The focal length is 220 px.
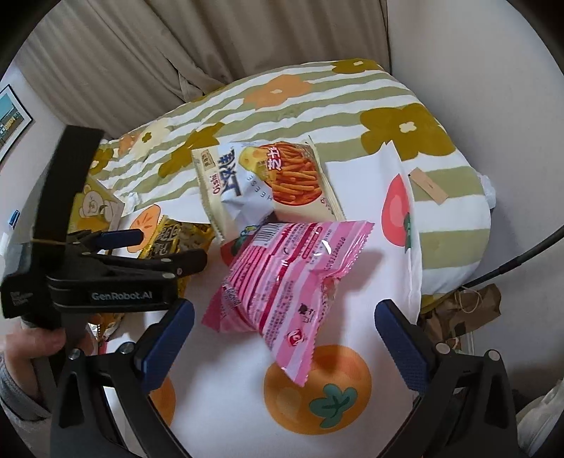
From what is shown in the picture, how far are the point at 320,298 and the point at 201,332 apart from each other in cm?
13.4

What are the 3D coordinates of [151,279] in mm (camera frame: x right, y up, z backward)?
(-69, -21, -98)

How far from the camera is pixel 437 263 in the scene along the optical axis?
0.340 meters

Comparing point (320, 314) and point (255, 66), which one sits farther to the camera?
point (255, 66)

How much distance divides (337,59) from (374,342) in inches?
52.84

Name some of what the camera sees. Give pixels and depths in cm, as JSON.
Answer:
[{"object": "pink packet", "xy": [282, 282], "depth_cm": 13.1}]

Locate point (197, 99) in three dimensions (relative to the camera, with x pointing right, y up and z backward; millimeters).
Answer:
(-456, 758, -917)

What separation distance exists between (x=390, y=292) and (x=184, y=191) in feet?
1.962

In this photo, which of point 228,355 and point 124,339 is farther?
point 124,339

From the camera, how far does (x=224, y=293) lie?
160 millimetres

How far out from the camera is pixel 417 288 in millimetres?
121

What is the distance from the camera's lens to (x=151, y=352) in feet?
0.203

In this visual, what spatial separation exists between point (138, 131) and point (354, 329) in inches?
60.03

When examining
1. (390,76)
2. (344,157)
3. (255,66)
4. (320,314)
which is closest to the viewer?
(320,314)

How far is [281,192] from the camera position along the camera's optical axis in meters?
0.178

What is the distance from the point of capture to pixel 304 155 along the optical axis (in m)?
0.196

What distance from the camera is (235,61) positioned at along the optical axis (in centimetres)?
87.3

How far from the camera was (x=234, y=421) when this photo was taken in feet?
0.466
